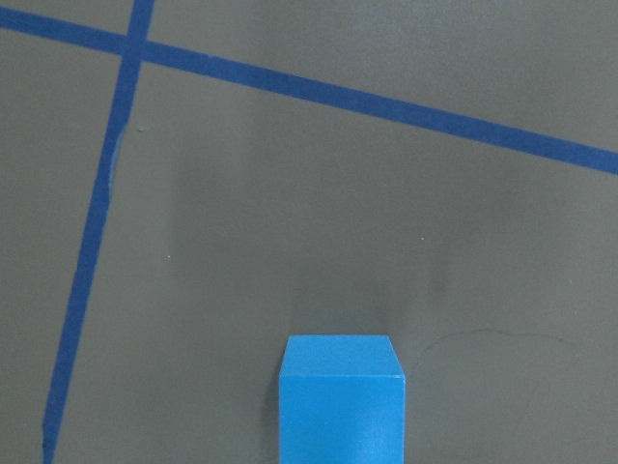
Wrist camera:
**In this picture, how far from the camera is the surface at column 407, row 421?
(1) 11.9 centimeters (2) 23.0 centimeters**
(2)

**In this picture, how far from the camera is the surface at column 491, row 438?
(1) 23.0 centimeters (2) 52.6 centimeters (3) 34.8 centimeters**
(1)

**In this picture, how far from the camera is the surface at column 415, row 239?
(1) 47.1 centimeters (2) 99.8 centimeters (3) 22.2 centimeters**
(3)

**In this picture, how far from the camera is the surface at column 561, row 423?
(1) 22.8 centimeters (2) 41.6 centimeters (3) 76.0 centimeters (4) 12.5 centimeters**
(1)

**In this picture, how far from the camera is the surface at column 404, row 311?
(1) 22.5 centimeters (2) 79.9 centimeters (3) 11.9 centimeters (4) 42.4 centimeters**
(1)

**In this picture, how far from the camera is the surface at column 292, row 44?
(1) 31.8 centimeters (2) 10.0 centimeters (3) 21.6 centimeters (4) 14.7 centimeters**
(3)

